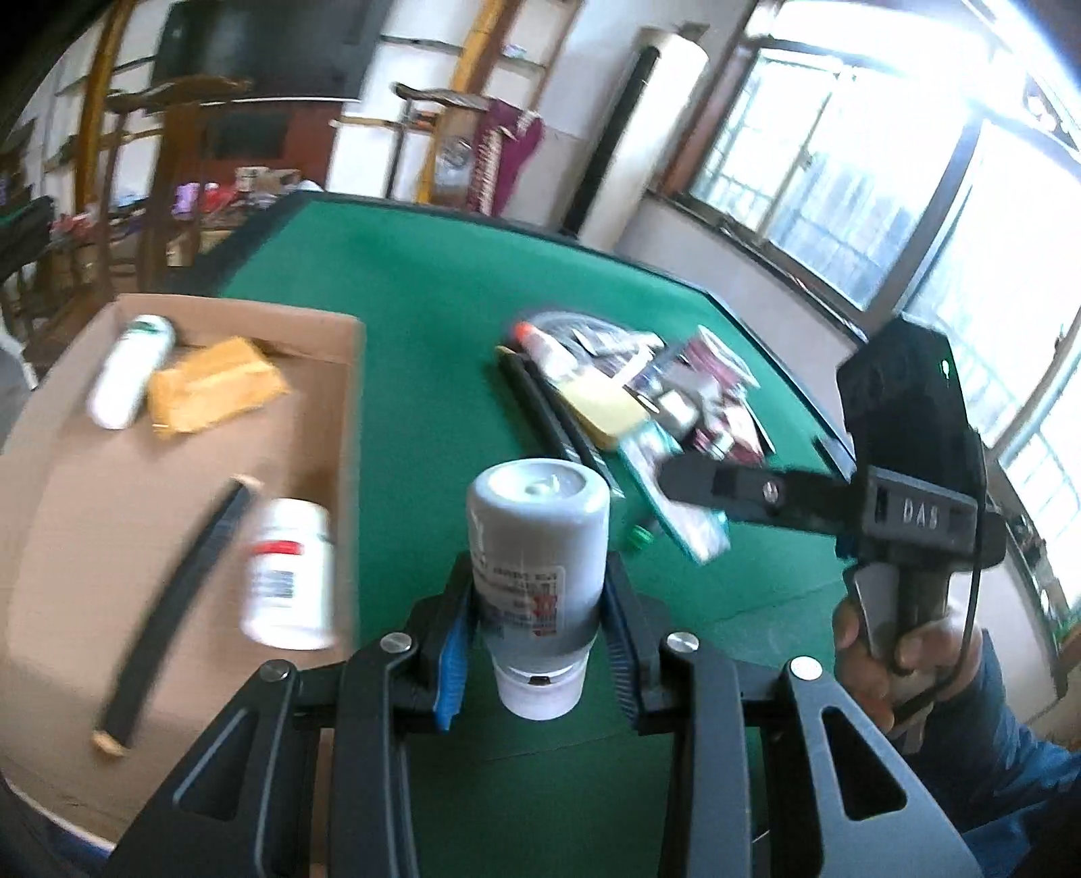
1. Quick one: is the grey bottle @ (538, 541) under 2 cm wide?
no
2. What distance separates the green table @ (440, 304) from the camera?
38.1 cm
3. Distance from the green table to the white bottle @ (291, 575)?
31.5 cm
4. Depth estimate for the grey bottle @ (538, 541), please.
8.7 cm
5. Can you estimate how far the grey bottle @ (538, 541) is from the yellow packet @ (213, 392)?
21.5 cm
